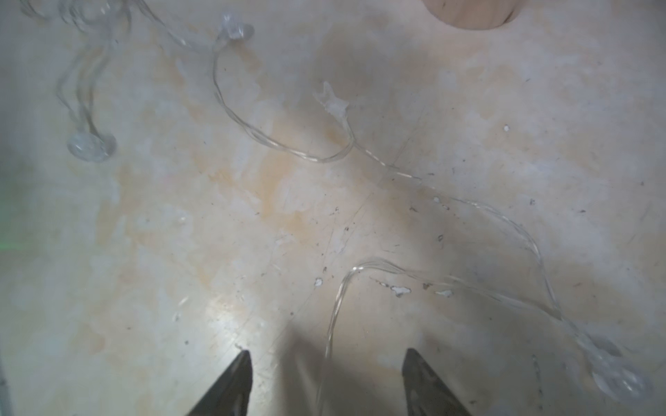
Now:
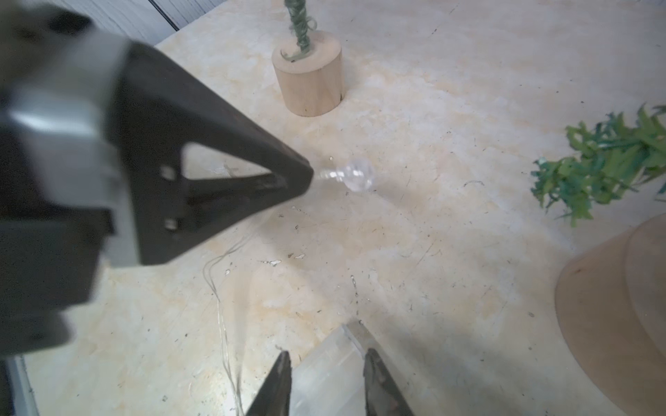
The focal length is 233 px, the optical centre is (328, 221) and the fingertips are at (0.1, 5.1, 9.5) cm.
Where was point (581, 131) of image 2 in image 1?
out of view
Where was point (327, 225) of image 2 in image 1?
[494, 250]
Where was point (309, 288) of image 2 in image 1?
[457, 354]
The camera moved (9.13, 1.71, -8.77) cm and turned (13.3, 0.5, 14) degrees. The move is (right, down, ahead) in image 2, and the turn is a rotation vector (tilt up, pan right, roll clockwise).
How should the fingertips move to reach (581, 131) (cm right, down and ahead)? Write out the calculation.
Same point in image 1: out of view, so can't triangulate
Depth by eye ≈ 9.5 cm
Right of the camera ≈ 10.4 cm
Down from the camera ≈ -3.5 cm
From the fingertips = (right, down, depth) - fingertips = (10.4, -3.5, 9.5) - (0.1, 5.1, 9.5) = (10.3, -8.6, 0.0) cm
Is that point where the fingertips would close? no
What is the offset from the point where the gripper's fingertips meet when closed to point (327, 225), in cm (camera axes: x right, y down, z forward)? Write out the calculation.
Same point in image 1: (494, 250)
Lens distortion: small
With the camera's turn undone = (494, 250) rotated by (-13.3, -0.5, -14) degrees = (506, 263)
Disparity in x = 506 - 327 = 179 px
Pixels from centre = 506 - 328 = 178 px
Depth = (focal length · move right - pixels from centre · move ahead) / disparity = (233 · 9.13 - 178 · (-8.77)) / 179 = (2127.29 - (-1561.06)) / 179 = 3688.35 / 179 = 20.6 cm
Right of the camera = (x - centre x) · depth / focal length = (327 - 328) · 20.6 / 233 = -0.1 cm
Down from the camera = (y - centre y) · depth / focal length = (225 - 221) · 20.6 / 233 = 0.4 cm
From the fingertips = (right, down, depth) - fingertips = (-0.1, 0.4, 20.6) - (0.1, 5.1, 9.5) = (-0.2, -4.7, 11.1) cm
Is that point where the fingertips would close? no
